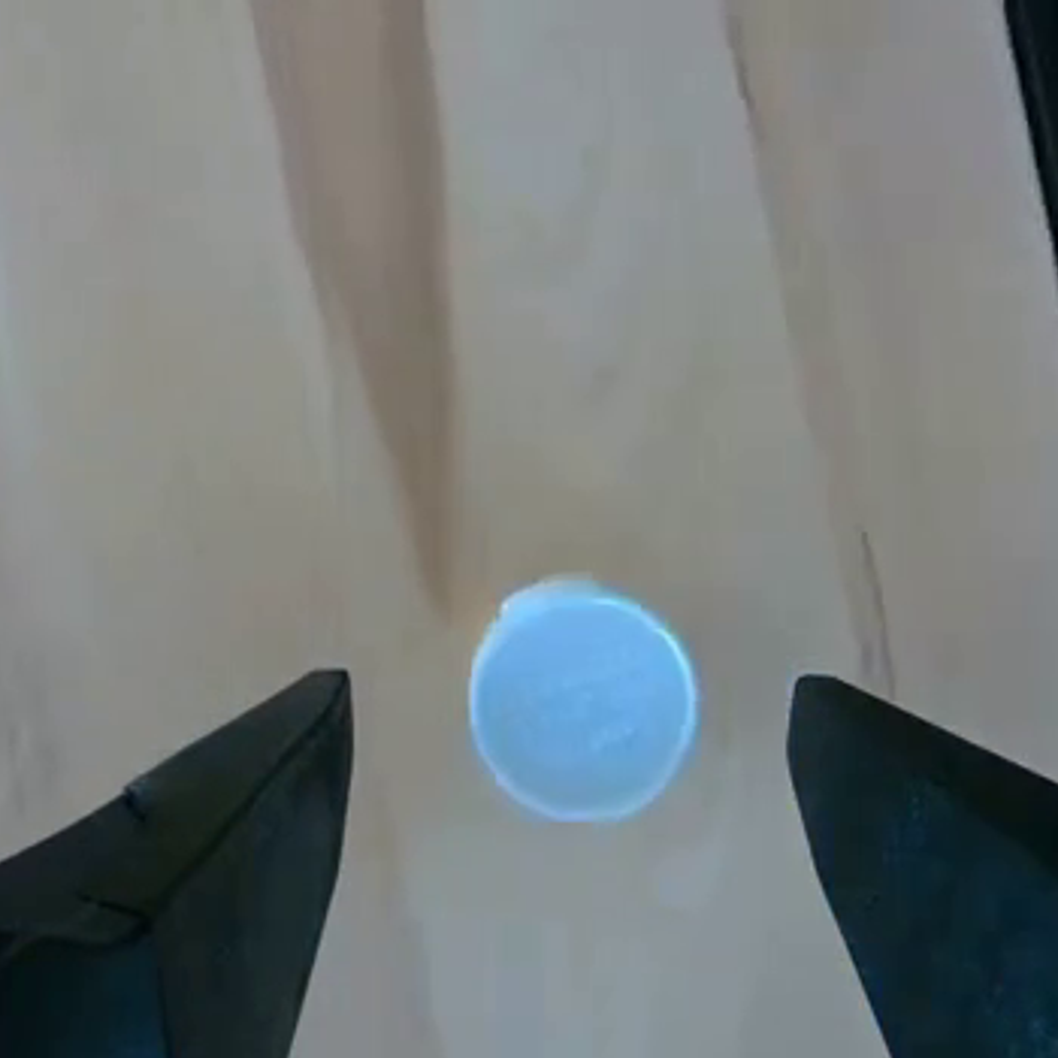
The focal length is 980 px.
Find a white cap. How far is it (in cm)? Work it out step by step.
Location: (581, 702)
Edges: (584, 581), (584, 820)
Size in pixels = 820 - 581 = 239 px
Real size: about 2.8 cm
Distance from the camera = focal length * real size / size in pixels = 980 * 2.8 / 239 = 11.5 cm
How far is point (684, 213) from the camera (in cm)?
17.5
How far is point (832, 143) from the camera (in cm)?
17.6
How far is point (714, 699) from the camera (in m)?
0.177
